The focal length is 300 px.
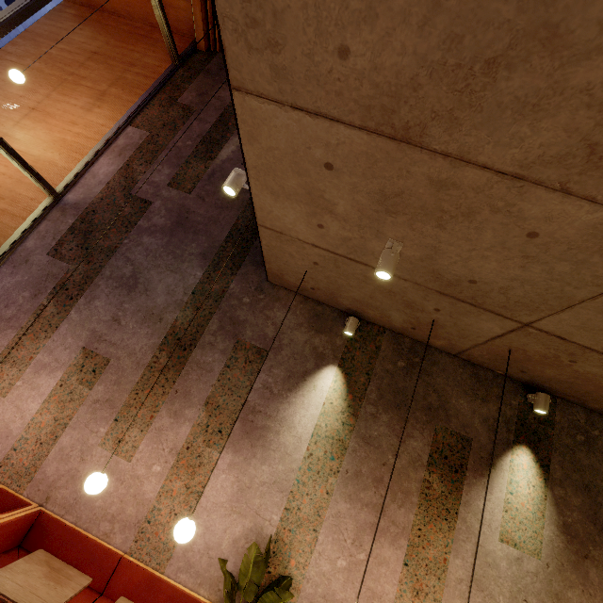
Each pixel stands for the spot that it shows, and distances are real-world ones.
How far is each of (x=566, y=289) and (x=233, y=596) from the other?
4.41m

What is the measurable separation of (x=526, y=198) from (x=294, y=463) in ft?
12.1

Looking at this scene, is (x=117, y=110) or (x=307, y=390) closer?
(x=307, y=390)

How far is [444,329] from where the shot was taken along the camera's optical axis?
12.5ft

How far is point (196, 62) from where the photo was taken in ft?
22.2

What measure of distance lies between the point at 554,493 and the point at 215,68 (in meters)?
9.61

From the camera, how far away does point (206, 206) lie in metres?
5.32

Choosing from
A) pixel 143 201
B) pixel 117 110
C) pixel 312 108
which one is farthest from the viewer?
pixel 117 110

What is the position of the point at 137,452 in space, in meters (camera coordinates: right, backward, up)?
(-2.12, -3.88, -1.95)

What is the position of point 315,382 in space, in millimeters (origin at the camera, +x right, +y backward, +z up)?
(192, -4246, -1148)

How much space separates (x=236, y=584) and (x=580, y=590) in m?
3.93

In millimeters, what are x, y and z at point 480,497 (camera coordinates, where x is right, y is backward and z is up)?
(2245, -3771, -2457)

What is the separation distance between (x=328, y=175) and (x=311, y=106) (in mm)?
529

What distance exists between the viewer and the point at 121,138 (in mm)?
5879

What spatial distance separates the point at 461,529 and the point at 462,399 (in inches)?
60.7

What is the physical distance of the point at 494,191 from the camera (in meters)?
1.90

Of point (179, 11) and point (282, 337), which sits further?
point (179, 11)

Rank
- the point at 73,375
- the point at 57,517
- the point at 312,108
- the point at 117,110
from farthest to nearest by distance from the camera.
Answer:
the point at 117,110, the point at 73,375, the point at 57,517, the point at 312,108

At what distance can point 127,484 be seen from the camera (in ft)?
12.3

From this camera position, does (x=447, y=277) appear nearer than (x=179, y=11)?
Yes

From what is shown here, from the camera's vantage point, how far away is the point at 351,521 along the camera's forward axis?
3654mm

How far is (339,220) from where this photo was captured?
2756 mm

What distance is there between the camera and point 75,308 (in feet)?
15.0
